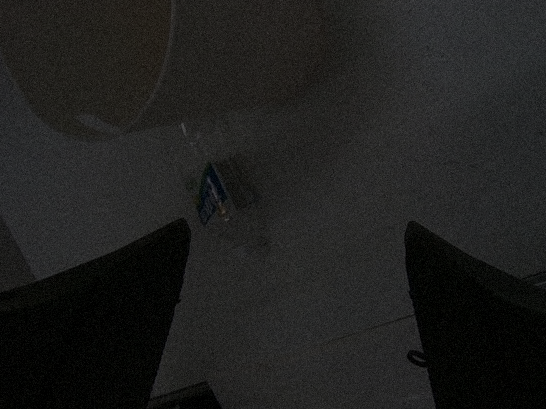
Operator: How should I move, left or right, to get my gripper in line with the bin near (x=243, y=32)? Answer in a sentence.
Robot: To center on the bin near (x=243, y=32), the arm must translate left.
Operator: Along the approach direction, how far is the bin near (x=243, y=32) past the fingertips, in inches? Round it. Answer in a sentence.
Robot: Projected onto the approach axis, the distance from the fingertips to the bin near (x=243, y=32) comes to 8in.
